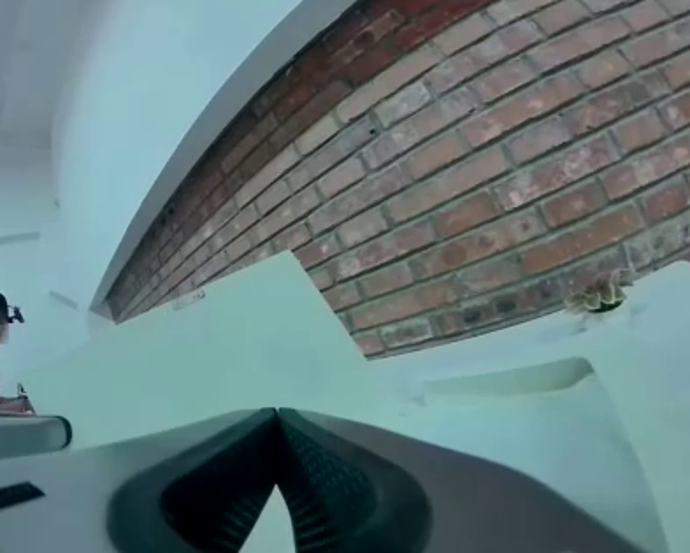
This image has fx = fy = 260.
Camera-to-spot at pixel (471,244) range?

47.2 centimeters

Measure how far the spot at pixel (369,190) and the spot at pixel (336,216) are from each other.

9.1 centimeters

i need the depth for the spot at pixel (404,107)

46.8 centimeters

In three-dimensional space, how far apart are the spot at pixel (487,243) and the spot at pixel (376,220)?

20.9 centimeters

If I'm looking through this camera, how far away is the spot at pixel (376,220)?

53.7 centimeters

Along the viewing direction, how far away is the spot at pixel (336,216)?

57.2 centimeters

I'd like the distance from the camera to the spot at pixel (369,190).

53.2 centimeters

